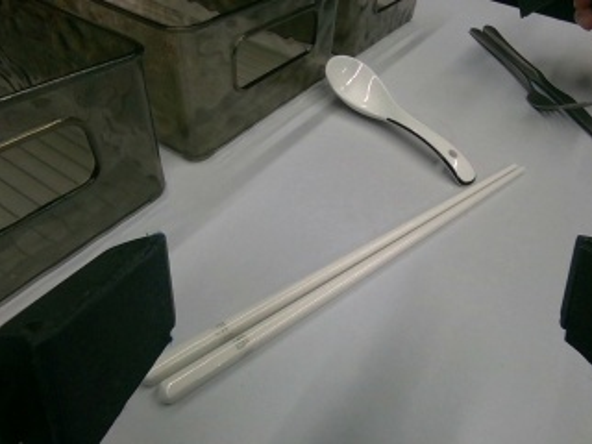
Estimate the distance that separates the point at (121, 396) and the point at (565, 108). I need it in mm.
Approx. 368mm.
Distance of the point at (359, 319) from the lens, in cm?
Approx. 17.8cm.
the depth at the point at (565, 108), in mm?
Approx. 311mm.
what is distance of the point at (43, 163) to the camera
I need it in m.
Approx. 0.230m.
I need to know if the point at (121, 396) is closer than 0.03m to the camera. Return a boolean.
False
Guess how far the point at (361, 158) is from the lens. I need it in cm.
Approx. 25.4cm.
